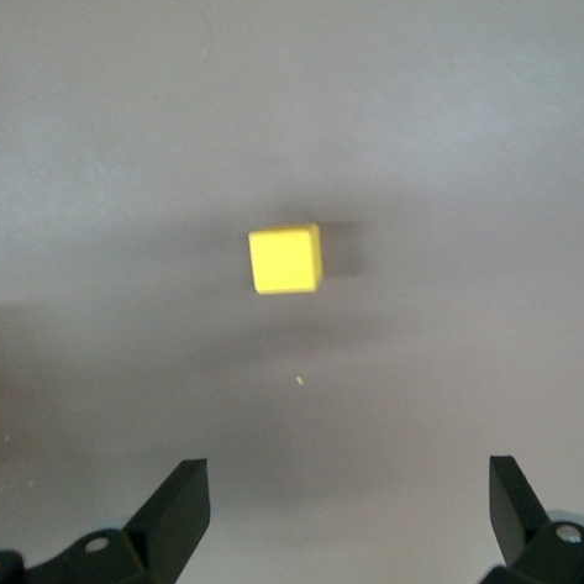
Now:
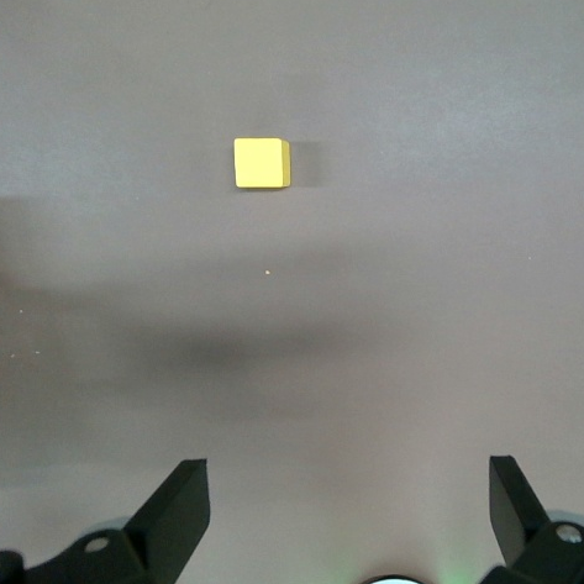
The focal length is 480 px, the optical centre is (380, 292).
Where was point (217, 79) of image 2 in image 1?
[223, 151]
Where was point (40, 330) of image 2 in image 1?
[35, 454]
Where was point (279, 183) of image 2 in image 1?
[309, 285]
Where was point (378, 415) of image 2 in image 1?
[441, 534]
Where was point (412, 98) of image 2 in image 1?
[472, 159]
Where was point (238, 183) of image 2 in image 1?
[258, 287]
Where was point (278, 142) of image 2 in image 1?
[305, 235]
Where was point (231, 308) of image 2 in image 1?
[258, 420]
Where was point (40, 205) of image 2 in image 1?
[22, 313]
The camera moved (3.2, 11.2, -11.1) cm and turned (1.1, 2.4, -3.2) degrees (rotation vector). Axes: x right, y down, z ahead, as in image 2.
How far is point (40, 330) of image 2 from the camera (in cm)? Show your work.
Same point in image 1: (35, 454)
Lens distortion: small
Without the rotation = (35, 454) rotated by (-1.1, -2.4, 3.2) degrees = (-8, 449)
Parallax in y = 449 - 330 = 119 px
Pixels from centre = 449 - 292 = 157 px
Depth = (focal length × move down - pixels from centre × move ahead) / parallax = (480 × 11.2 - 157 × (-11.1)) / 119 = (5376 - (-1742.7)) / 119 = 7118.7 / 119 = 59.8 cm
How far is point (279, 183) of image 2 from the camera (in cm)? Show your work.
Same point in image 1: (309, 285)
Lens distortion: small
Without the rotation = (309, 285) rotated by (-1.1, -2.4, 3.2) degrees = (289, 290)
Parallax in y = 290 - 183 = 107 px
Pixels from centre = 290 - 292 = -2 px
Depth = (focal length × move down - pixels from centre × move ahead) / parallax = (480 × 11.2 - (-2) × (-11.1)) / 107 = (5376 - 22.2) / 107 = 5353.8 / 107 = 50.0 cm
